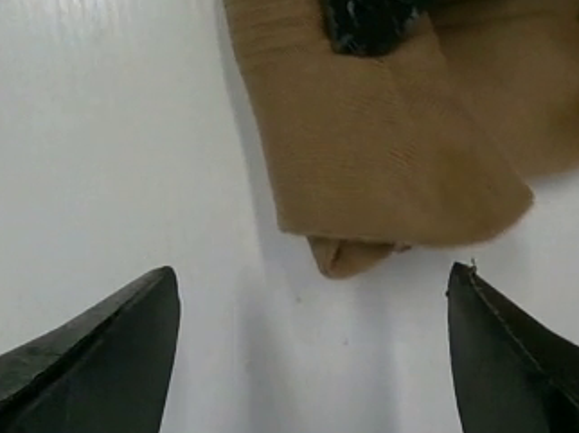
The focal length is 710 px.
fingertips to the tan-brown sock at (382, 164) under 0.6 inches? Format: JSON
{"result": false}

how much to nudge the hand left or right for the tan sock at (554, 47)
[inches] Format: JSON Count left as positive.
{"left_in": -2.6}

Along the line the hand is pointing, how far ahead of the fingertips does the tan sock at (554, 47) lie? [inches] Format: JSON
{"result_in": 3.0}

